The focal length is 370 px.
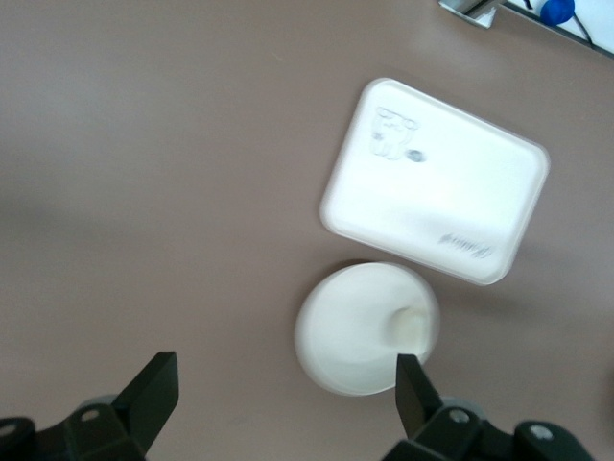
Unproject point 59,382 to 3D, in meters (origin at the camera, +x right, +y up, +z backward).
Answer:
(-0.328, -0.194, -0.483)

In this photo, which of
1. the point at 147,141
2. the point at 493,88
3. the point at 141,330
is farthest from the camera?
the point at 493,88

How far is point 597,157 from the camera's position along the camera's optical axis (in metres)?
0.581

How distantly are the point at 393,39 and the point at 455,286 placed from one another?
0.367 metres

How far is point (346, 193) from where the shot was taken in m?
0.511

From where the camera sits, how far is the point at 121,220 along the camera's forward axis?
0.468 meters

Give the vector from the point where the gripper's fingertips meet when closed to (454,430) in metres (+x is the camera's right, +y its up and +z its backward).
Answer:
(0.049, 0.010, 0.066)

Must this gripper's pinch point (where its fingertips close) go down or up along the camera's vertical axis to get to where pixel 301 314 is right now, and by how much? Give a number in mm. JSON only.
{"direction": "down", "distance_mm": 51}

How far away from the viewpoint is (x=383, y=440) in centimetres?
58.6

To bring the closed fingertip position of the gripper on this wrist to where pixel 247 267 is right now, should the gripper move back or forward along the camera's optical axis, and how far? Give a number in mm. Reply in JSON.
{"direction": "forward", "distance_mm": 342}

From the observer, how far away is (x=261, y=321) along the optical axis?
0.520 metres

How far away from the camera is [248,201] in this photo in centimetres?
49.3

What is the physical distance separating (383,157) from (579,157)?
1.074ft

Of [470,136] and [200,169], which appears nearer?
[200,169]

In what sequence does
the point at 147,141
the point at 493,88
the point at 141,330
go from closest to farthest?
the point at 147,141
the point at 141,330
the point at 493,88

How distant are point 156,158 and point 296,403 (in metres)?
0.395

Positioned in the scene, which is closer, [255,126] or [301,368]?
[255,126]

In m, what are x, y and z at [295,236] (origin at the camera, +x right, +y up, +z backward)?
(-0.019, -0.003, -0.512)

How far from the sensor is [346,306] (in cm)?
53.9

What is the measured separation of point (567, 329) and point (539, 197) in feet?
0.775

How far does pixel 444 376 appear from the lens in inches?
23.24

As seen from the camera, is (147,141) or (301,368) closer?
(147,141)

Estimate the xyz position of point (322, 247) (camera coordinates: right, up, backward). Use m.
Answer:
(0.018, -0.018, -0.521)

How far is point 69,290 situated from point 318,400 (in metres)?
0.374

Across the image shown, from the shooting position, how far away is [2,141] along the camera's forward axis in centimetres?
43.1

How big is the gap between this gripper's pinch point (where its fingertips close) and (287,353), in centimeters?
38.7

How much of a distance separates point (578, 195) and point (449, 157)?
0.782ft
